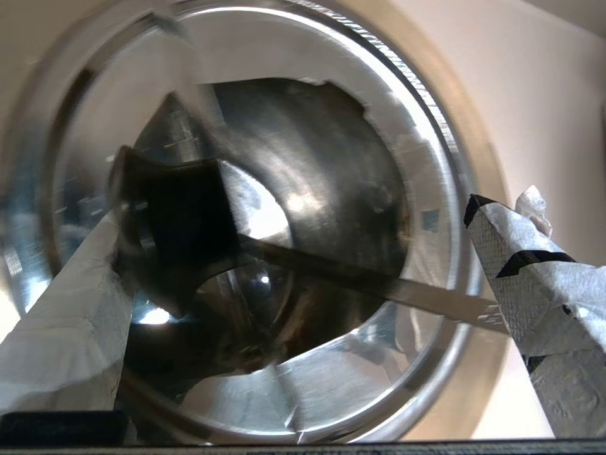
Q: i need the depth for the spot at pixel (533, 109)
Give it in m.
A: around 0.31 m
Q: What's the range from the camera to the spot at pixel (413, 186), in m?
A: around 0.24 m
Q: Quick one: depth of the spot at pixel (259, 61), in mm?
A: around 215 mm
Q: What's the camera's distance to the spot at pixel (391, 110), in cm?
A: around 24 cm
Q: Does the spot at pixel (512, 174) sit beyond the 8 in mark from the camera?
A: yes
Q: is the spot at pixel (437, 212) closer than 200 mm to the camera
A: no
